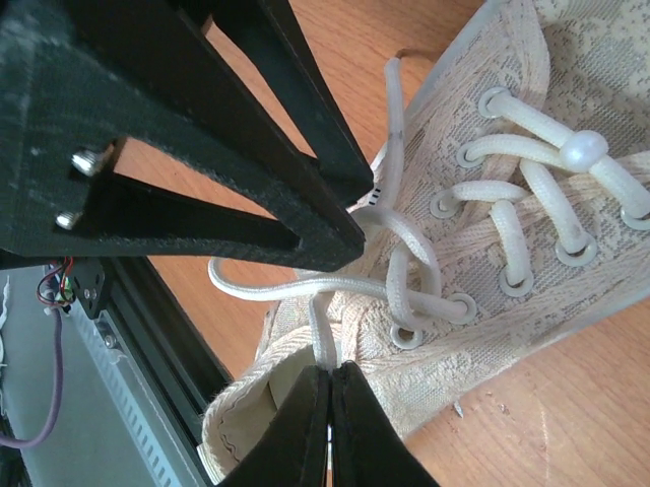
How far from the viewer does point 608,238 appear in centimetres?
9.5

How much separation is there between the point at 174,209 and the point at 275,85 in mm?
40

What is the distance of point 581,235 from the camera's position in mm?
94

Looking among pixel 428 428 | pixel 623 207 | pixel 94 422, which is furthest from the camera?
pixel 94 422

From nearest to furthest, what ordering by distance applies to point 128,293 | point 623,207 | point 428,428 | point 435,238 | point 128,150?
1. point 623,207
2. point 435,238
3. point 428,428
4. point 128,150
5. point 128,293

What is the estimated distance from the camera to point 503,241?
10.0cm

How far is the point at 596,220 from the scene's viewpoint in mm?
95

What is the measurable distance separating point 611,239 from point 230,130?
91 mm

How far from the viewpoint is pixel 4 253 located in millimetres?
363

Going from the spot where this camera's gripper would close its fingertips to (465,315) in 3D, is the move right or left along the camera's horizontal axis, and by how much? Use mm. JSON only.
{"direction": "right", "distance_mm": 36}

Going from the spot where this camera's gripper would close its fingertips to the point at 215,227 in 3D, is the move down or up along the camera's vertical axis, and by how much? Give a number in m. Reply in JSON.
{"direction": "up", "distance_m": 0.038}

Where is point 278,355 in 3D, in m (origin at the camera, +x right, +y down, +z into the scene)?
(-0.016, 0.040, 0.139)

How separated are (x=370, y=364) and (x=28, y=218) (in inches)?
3.51

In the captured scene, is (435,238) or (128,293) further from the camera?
(128,293)

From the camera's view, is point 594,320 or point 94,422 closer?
point 594,320

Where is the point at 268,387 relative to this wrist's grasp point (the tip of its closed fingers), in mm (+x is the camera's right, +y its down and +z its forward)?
(-24, 24, 63)

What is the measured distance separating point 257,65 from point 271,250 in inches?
1.78

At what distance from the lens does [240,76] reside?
0.245m

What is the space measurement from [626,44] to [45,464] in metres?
0.736

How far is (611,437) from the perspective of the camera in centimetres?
14.1

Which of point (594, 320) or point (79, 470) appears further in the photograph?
point (79, 470)

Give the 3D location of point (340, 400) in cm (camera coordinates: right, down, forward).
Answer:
(0.3, 2.9, 7.3)

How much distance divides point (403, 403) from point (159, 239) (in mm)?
82

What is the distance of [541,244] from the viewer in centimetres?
10.0

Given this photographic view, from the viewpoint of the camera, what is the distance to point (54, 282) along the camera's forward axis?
44.1 cm

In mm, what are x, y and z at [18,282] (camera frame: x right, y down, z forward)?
(-430, 56, 552)

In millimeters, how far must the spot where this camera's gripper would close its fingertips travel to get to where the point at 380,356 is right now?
23
